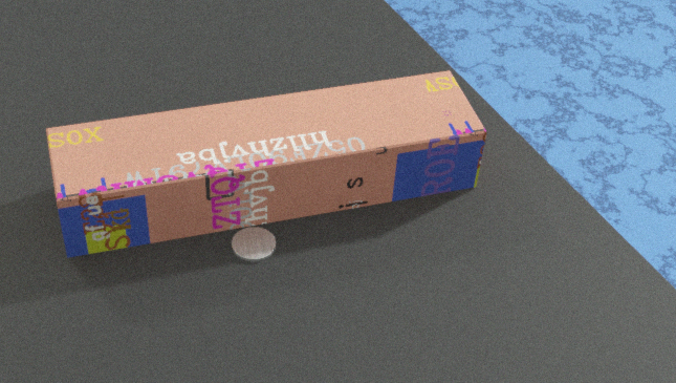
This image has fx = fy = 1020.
depth at the spot at (301, 320) (millimetres) = 423
sensor-to-coin at (254, 243) distance (millimetres) = 450
the box at (261, 161) depth estimate (millimetres) = 439
viewer distance to the spot at (327, 79) (millimetres) = 541
distance camera to the spot at (1, 7) (millimetres) = 573
z offset the spot at (601, 153) from the spot at (376, 104) (millimetres) = 1032
viewer distance to the spot at (325, 201) (millimetres) = 463
the spot at (248, 185) camera depth (millimetres) = 442
